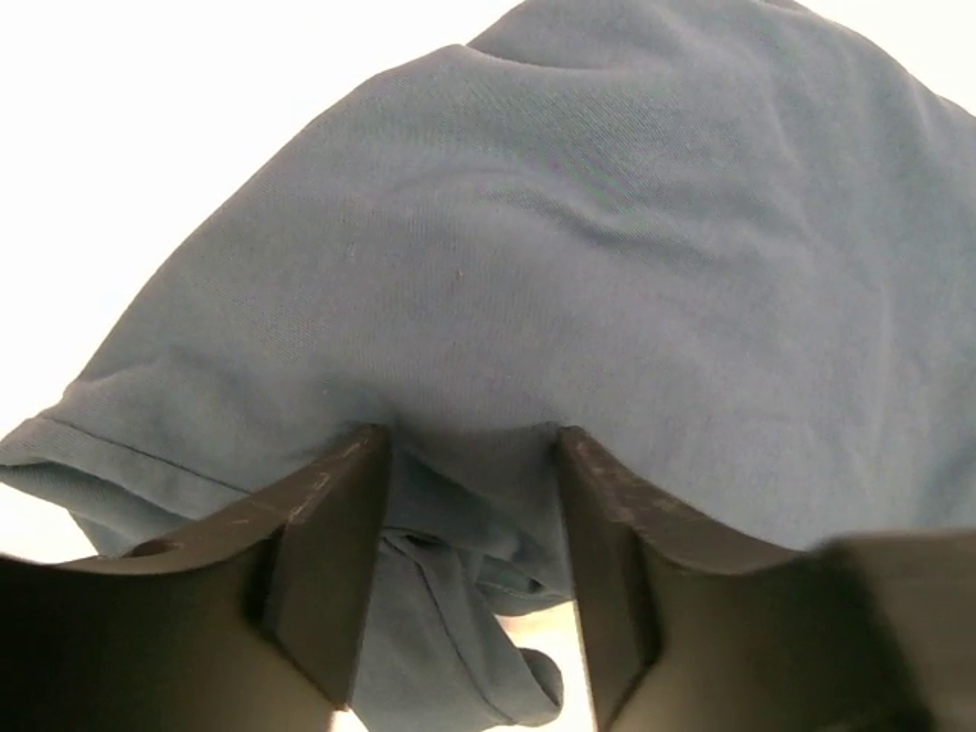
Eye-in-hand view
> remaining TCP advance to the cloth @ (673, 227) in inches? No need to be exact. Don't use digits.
Three inches.
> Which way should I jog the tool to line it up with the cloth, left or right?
Right.
